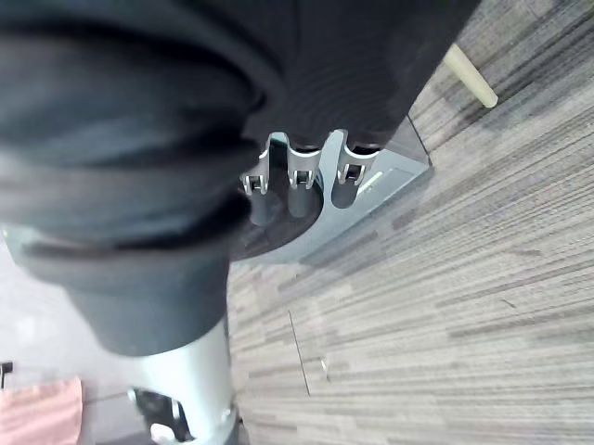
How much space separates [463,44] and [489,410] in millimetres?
770

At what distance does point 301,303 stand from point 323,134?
987 mm

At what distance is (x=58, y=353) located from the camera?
1.381m

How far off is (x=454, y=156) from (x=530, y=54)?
214 mm

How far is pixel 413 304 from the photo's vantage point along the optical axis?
27.22 inches

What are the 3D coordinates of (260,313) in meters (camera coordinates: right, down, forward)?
(-0.130, 0.351, 1.241)

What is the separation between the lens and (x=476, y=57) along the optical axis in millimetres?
586

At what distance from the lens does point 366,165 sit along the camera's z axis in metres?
0.144

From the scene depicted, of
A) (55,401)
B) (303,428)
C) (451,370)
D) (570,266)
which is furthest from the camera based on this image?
(55,401)

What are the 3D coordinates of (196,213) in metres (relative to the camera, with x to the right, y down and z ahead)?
(-0.019, -0.004, 0.058)

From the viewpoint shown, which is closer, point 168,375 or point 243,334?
point 168,375

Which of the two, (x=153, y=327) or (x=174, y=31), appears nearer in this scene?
(x=174, y=31)

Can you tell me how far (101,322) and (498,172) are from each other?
0.690 meters

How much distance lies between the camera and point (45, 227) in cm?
5.0

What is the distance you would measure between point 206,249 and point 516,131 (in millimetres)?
684

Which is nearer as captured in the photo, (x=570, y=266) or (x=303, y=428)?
(x=570, y=266)

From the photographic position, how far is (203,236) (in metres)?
0.062

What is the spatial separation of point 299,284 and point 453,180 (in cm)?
60.9

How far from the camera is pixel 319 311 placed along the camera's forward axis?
3.100 feet

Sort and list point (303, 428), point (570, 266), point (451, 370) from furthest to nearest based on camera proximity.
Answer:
point (303, 428) > point (451, 370) > point (570, 266)

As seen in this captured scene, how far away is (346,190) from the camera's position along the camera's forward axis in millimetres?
167

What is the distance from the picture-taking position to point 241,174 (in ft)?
0.200

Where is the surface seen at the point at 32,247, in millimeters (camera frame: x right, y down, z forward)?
(-48, 2, 52)
